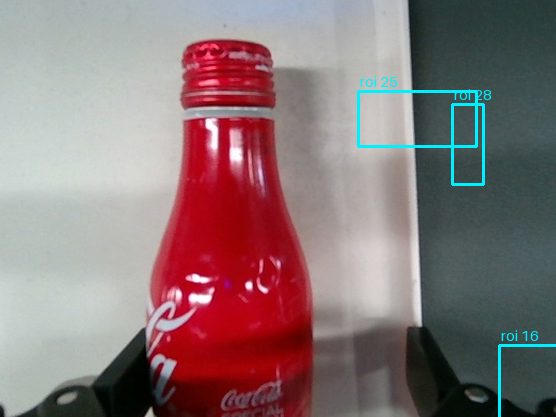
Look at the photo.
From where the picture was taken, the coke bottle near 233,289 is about 11.3 cm away.
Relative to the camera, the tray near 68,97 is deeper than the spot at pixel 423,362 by 4.8 cm.
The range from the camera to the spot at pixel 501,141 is 15.2 cm.
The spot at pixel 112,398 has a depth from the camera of 11.3 cm.
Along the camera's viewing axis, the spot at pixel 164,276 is 12.0 cm out.
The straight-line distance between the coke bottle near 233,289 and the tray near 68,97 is 10.4 cm.
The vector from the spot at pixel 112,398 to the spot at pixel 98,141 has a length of 9.3 cm.
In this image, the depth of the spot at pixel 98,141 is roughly 16.1 cm.
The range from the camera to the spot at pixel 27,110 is 16.1 cm.
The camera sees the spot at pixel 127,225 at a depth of 16.5 cm.
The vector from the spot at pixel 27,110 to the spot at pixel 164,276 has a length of 9.5 cm.
